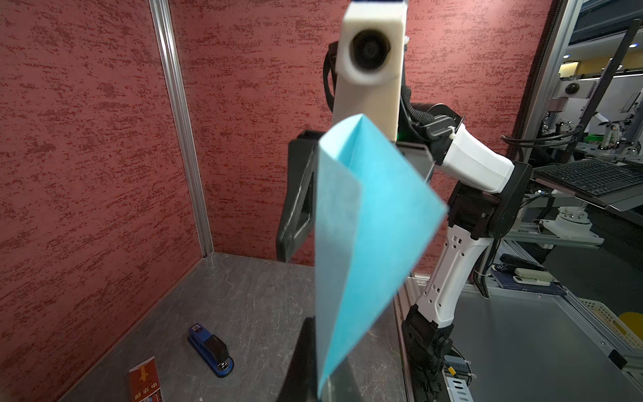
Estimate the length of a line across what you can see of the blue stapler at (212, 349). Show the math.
Real span ≈ 14.9 cm
Endpoints: (193, 325), (230, 372)
Span in the image = sqrt((230 - 193)^2 + (372 - 325)^2) = 60 px
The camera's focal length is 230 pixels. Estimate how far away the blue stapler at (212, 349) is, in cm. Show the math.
Distance = focal length * real span / span in the image = 230 * 14.9 / 60 = 57.1 cm
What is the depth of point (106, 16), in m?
0.52
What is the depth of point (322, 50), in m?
0.64
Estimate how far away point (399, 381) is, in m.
0.51
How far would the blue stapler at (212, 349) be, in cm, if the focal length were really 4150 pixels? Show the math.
Distance = focal length * real span / span in the image = 4150 * 14.9 / 60 = 1030.6 cm
